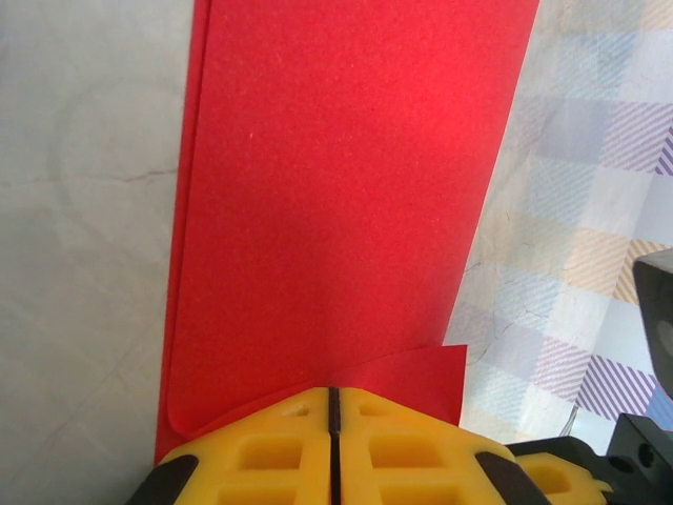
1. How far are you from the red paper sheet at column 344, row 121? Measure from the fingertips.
I'd put it at 0.06 meters.
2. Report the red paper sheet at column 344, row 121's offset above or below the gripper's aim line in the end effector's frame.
Go 0.06 meters up.
